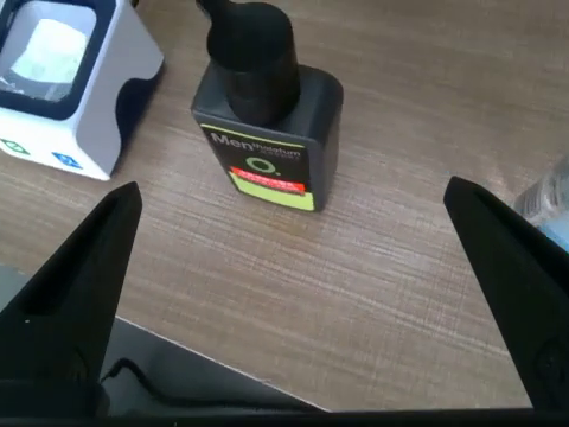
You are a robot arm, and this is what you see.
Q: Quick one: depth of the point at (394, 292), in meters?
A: That's 0.248 m.
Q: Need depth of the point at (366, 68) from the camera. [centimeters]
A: Its depth is about 29.9 cm.
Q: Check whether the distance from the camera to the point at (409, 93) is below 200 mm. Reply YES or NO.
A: NO.
